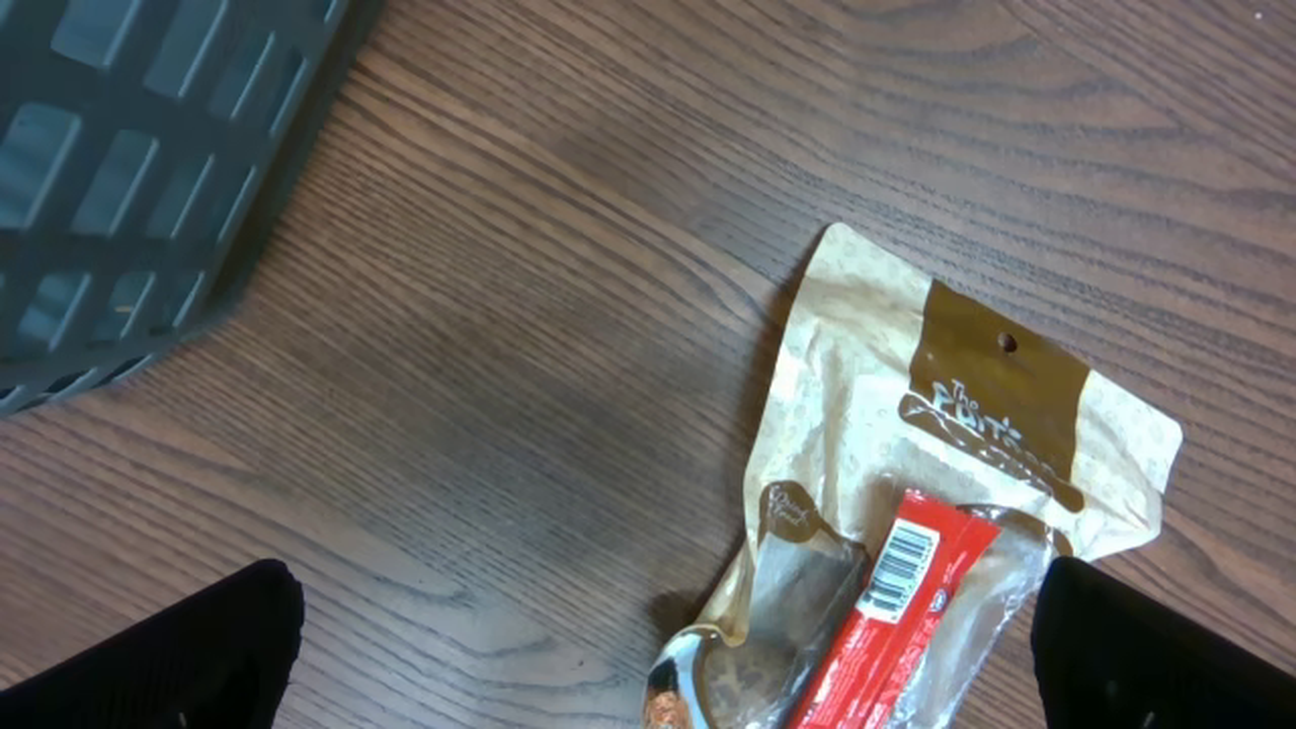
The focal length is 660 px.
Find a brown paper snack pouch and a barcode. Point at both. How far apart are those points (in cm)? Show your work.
Brown paper snack pouch: at (928, 401), depth ~ 21.2 cm
Barcode: at (912, 543), depth ~ 20.3 cm
Difference in the image plane ~ 4.4 cm
Depth difference = 21.2 - 20.3 = 0.9 cm
Straight-line distance = sqrt(difference in the image plane**2 + depth difference**2) = sqrt(4.4**2 + 0.9**2) = 4.5 cm
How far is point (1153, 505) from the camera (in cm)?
23.3
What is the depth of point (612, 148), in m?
0.241
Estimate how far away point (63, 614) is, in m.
0.264
